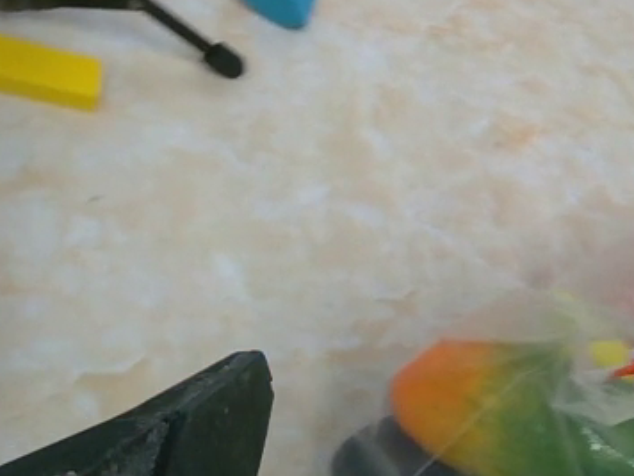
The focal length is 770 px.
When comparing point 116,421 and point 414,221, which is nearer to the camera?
point 116,421

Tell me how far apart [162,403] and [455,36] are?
48.7cm

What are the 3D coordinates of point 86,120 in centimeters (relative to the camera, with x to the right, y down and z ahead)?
(-10.9, -5.7, 41.1)

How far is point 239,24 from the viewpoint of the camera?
48.4 cm

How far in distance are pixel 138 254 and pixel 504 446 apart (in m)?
0.200

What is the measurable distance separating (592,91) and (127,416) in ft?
1.827

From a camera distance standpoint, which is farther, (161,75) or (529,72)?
(529,72)

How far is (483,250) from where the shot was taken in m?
0.466

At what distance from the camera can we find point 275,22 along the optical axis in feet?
1.620

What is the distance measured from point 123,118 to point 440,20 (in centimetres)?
25.5

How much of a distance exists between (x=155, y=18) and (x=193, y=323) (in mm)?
160

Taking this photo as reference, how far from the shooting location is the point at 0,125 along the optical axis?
1.291ft

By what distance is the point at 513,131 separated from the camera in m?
0.534

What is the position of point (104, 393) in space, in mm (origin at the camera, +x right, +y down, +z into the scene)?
(-87, 65, 345)

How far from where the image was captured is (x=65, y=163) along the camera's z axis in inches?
15.56

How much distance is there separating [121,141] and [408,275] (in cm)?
16.2

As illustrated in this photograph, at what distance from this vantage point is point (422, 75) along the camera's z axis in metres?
0.525

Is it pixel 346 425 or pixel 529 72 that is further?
pixel 529 72

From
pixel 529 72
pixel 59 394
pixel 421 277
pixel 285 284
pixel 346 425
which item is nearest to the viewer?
pixel 59 394

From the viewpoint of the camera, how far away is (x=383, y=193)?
459 mm

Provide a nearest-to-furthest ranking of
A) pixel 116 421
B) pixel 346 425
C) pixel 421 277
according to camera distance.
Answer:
1. pixel 116 421
2. pixel 346 425
3. pixel 421 277

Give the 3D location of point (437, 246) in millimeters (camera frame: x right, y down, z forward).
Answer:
(72, 5, 454)

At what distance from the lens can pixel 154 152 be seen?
417 millimetres
